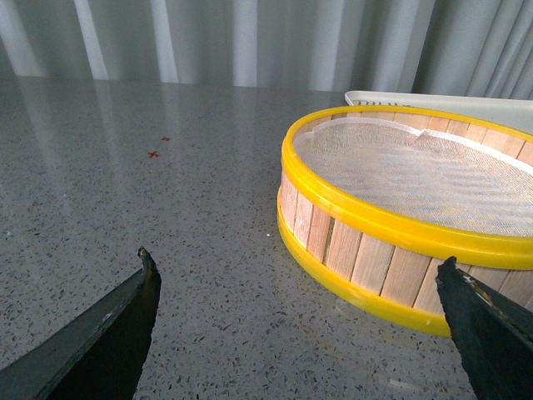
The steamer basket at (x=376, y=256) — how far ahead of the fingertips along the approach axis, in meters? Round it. 0.06 m
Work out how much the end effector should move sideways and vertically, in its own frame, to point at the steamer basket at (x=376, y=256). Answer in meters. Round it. right 0.05 m, then down 0.04 m
